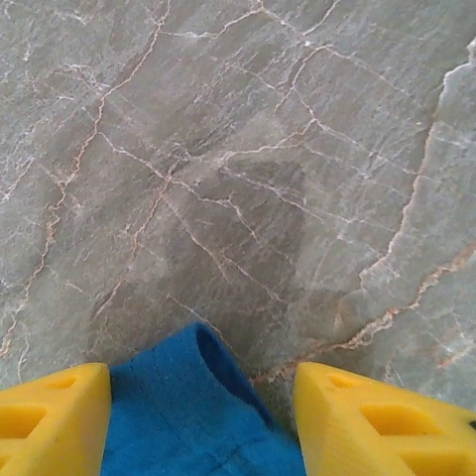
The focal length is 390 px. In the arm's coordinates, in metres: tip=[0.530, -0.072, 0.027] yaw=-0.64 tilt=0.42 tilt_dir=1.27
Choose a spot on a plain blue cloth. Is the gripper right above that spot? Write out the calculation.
Plain blue cloth: pixel (188, 416)
Where the gripper would land: (201, 380)
Gap right in the image ~ -0.003 m
Gap up in the image ~ -0.009 m
Image right, in the arm's axes = (cos(yaw), sin(yaw)) = (cos(-0.64), sin(-0.64)) = (0.802, -0.597)
Image up, in the arm's axes = (-sin(yaw), cos(yaw)) = (0.597, 0.802)
Move = gap right * image right + gap up * image up = -0.003 * (0.802, -0.597) + (-0.009) * (0.597, 0.802) = (-0.008, -0.005) m
New position = tip + move = (0.530, -0.072) + (-0.008, -0.005) = (0.522, -0.077) m
Distance to move = sqrt((-0.008)**2 + (-0.005)**2) = 0.009 m
Lined up (within 0.02 m)? 0.009 < 0.02, so yes
